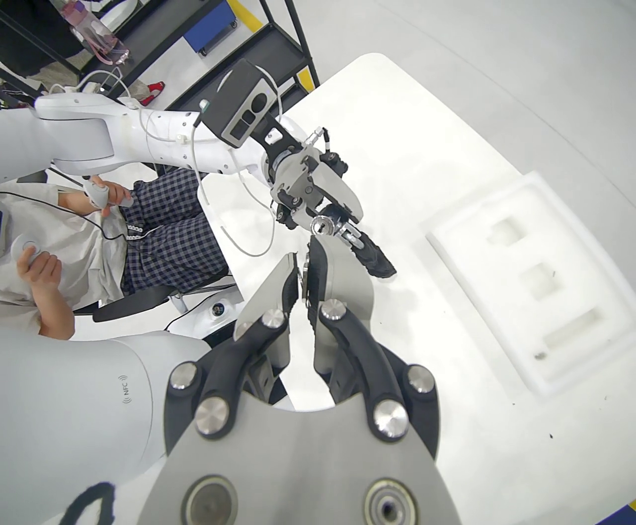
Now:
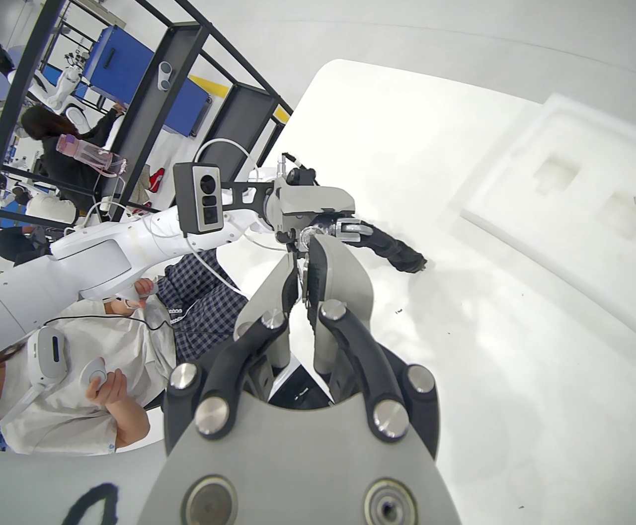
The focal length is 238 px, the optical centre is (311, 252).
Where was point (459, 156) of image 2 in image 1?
[444, 189]
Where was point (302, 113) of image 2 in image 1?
[330, 91]
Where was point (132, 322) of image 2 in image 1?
[86, 224]
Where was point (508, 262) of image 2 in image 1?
[445, 284]
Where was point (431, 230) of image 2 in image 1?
[399, 239]
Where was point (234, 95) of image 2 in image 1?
[265, 34]
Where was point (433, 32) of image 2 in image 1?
[468, 66]
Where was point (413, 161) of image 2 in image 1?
[408, 177]
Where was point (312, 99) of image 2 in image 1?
[344, 83]
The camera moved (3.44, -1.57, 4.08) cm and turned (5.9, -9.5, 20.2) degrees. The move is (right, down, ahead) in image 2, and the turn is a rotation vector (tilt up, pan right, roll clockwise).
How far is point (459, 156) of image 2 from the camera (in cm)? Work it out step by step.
Same point in image 1: (444, 189)
Lens distortion: too large to triangulate
Depth by eye ≈ 38.2 cm
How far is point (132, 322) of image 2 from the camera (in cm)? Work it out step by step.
Same point in image 1: (86, 224)
Lens distortion: too large to triangulate
Depth by eye ≈ 68.4 cm
